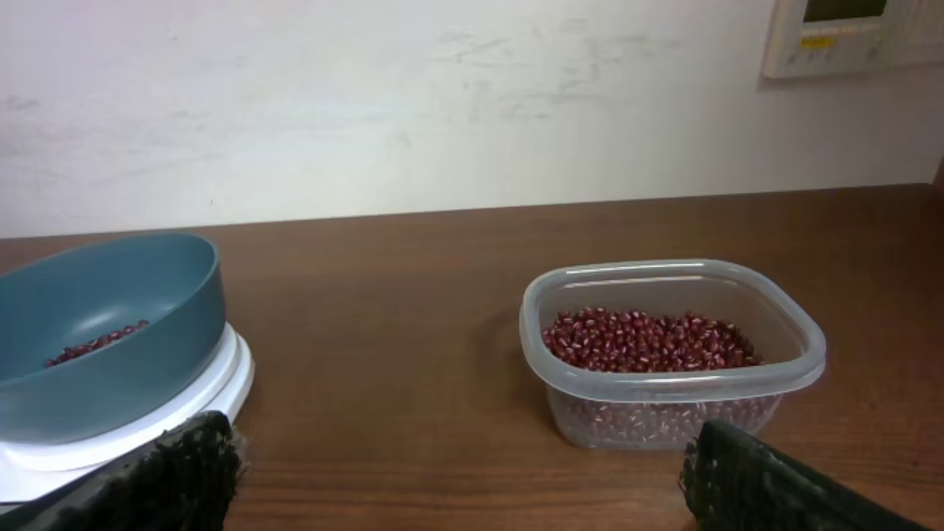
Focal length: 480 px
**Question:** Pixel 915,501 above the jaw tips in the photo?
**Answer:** no

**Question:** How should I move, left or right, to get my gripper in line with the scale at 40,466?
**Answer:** left

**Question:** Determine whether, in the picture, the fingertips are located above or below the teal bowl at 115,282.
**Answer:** below

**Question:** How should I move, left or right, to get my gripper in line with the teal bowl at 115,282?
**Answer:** left

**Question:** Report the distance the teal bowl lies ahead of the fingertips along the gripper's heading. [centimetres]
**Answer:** 25.4 cm

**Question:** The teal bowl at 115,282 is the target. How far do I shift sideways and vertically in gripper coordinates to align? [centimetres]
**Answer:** left: 27.4 cm / down: 9.3 cm

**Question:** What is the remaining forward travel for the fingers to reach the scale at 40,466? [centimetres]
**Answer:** 12.5 cm

